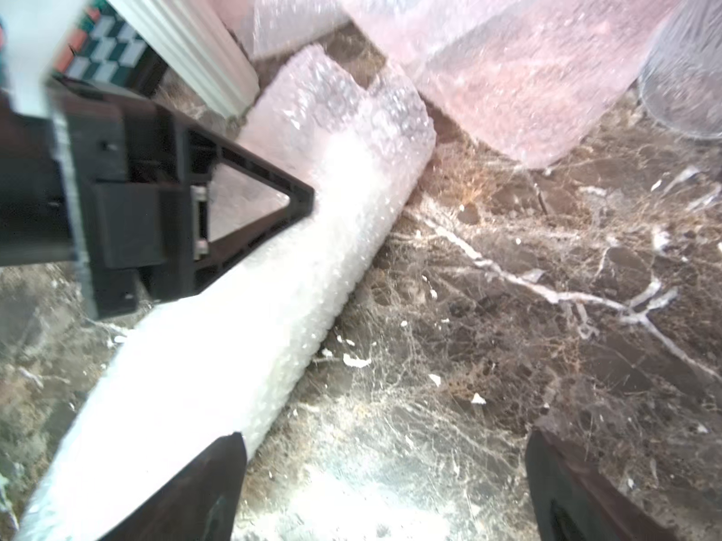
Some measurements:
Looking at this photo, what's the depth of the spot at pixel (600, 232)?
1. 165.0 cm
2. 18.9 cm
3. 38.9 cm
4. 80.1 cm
2. 18.9 cm
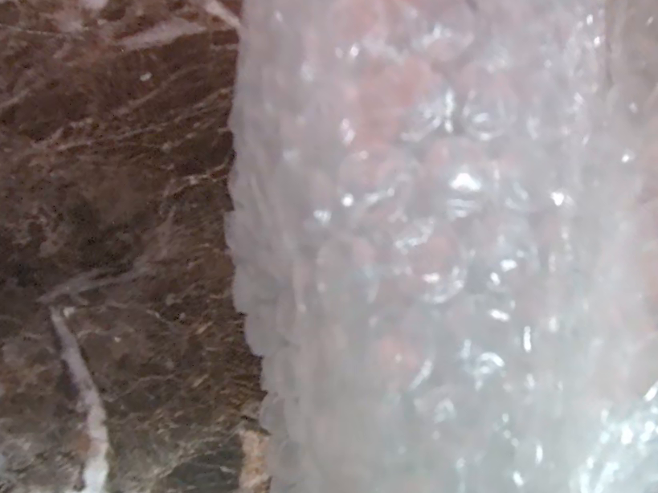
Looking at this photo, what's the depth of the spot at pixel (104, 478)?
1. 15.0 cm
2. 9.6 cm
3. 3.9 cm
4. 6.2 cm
1. 15.0 cm
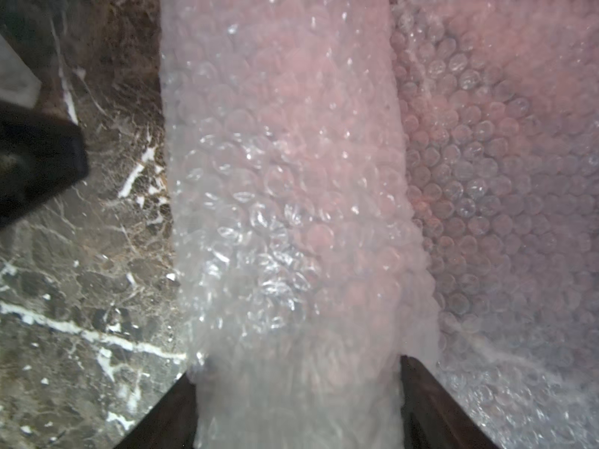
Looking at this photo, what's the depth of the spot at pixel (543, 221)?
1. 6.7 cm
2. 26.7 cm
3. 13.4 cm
3. 13.4 cm
